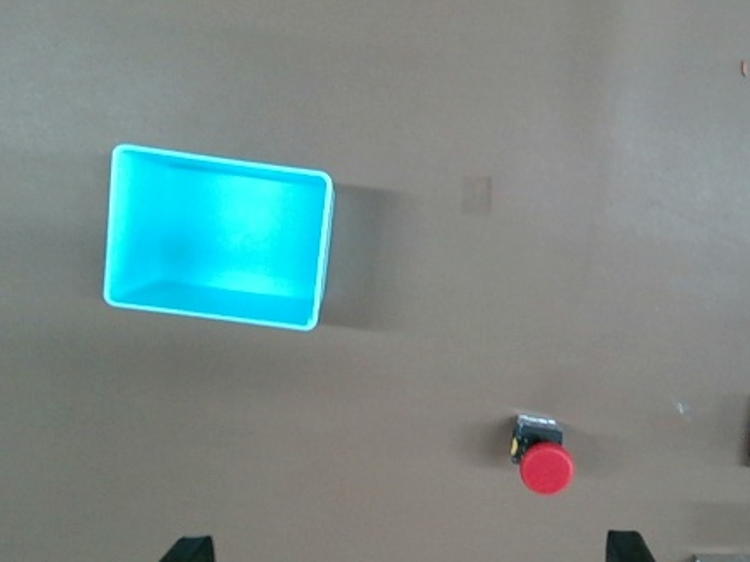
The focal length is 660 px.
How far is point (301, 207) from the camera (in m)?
0.511
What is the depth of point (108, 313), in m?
0.517
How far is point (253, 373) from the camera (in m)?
0.530
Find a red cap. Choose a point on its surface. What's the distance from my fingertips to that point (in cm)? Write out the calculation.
Where the fingertips would meet: at (414, 549), depth ≈ 16.4 cm
Red cap: at (547, 467), depth ≈ 47.4 cm
Ahead = object depth - fingertip depth = 47.4 - 16.4 = 31.0 cm
Right of the fingertips ≈ 7.6 cm
Down from the fingertips ≈ 5.8 cm
Straight-line distance = √(ahead² + right² + down²) = √(31.0² + 7.6² + 5.8²) = 32.4 cm
